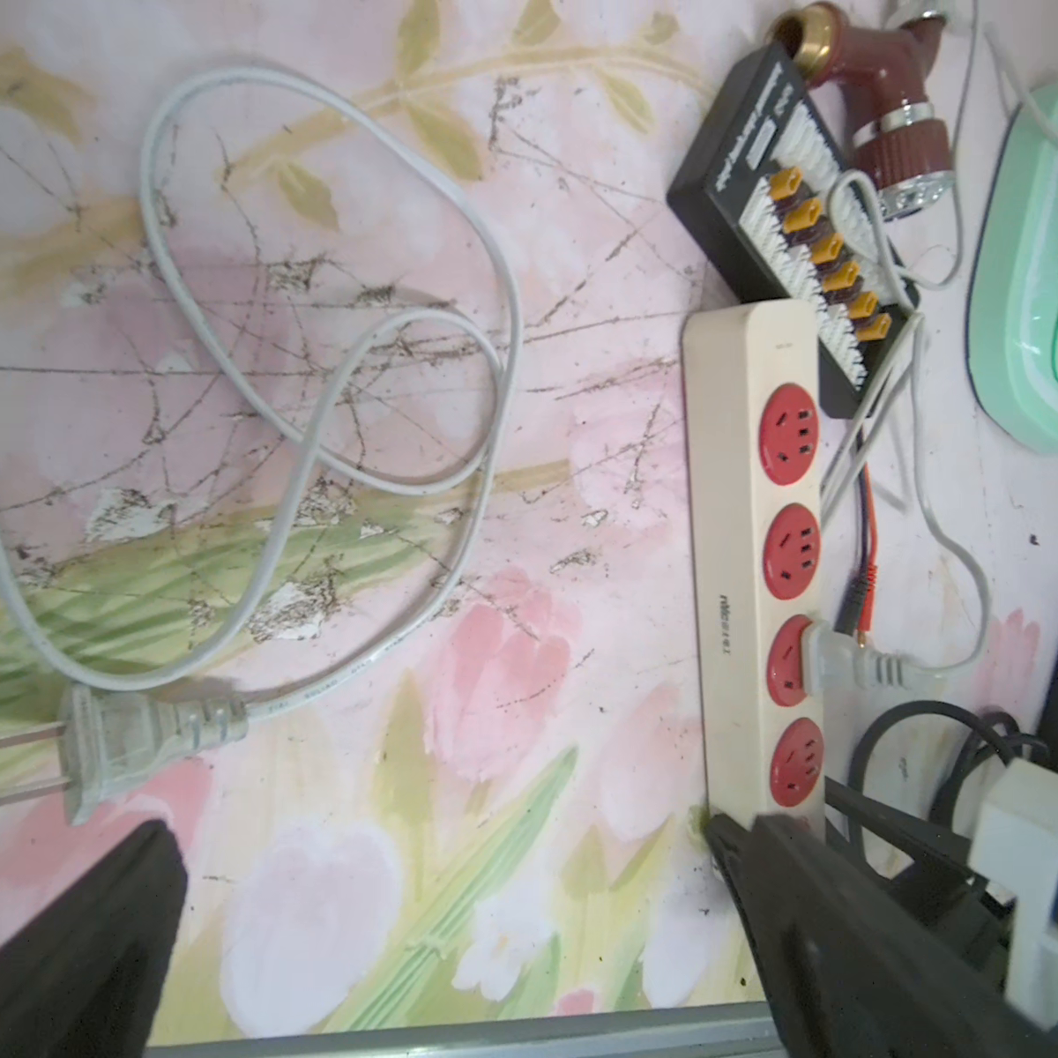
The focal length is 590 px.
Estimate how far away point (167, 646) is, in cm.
16.5
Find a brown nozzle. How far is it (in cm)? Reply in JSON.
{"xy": [879, 63], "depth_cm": 25.5}
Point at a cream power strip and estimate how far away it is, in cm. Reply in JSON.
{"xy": [750, 346], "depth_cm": 22.2}
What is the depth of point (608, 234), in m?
0.220
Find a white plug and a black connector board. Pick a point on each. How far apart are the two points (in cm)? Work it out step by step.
White plug: pixel (127, 733), depth ≈ 14.6 cm
Black connector board: pixel (762, 167), depth ≈ 22.8 cm
Gap across the image ≈ 26.4 cm
Depth gap = 22.8 - 14.6 = 8.2 cm
Straight-line distance = √(gap across the image² + depth gap²) = √(26.4² + 8.2²) = 27.6 cm
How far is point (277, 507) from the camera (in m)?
0.175
